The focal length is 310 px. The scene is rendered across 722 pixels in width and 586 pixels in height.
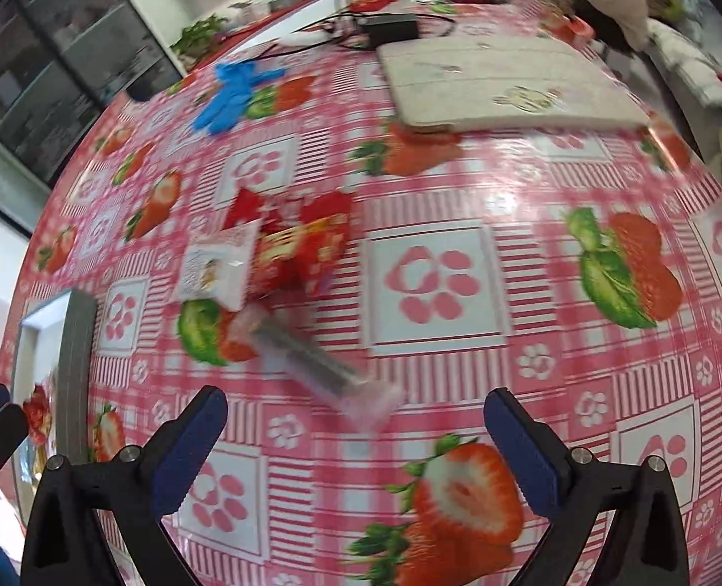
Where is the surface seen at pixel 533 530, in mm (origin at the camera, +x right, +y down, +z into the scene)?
(83, 111, 97)

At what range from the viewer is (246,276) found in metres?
0.17

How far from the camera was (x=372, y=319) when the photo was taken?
0.518ft

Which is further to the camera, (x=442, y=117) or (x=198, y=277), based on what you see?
(x=442, y=117)

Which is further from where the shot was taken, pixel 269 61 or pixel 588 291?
pixel 269 61

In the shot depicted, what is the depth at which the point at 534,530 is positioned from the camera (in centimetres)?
9.7

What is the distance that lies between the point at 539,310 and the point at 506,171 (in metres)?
0.10

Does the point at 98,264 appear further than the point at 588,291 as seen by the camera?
Yes

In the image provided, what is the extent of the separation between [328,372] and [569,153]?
22.0 cm

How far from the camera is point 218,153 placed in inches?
10.27

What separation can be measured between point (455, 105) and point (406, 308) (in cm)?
16.4

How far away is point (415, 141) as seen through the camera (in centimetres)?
20.3

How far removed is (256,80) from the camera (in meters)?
0.31

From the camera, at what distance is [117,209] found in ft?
0.94

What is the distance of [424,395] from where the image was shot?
0.451ft

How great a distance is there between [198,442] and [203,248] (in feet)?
0.44

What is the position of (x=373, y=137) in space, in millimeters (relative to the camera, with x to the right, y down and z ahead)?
(10, -119, 215)

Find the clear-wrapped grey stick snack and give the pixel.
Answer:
(310, 358)
